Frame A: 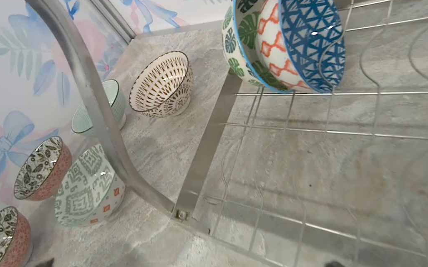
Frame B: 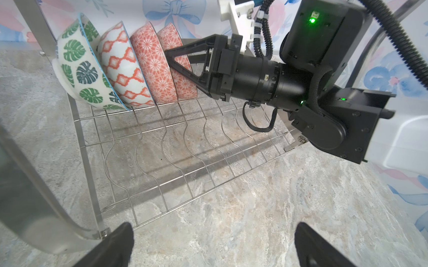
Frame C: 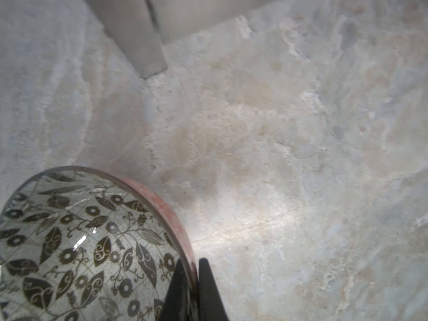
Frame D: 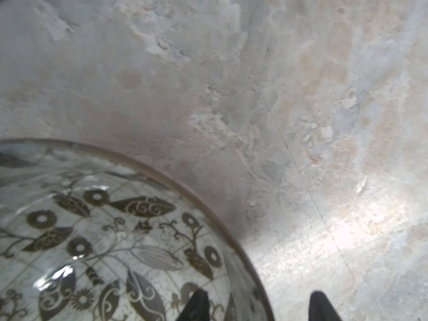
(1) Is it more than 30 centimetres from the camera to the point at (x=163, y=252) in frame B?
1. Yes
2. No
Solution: 2.
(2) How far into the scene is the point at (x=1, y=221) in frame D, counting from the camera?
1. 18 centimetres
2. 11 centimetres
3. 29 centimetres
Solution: 2.
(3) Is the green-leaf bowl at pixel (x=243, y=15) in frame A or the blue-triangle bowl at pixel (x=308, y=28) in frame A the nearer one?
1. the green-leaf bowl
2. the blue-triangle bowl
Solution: 1.
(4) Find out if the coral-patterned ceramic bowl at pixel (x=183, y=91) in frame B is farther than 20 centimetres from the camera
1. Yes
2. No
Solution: 1.
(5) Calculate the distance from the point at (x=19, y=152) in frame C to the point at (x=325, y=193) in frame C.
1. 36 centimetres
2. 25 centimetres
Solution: 2.
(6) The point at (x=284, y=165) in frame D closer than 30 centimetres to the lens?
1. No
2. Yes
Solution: 2.
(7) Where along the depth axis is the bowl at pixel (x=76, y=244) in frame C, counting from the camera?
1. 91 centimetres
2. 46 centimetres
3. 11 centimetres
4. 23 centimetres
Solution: 3.
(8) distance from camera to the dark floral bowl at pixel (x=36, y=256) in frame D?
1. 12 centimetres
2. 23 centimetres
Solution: 1.
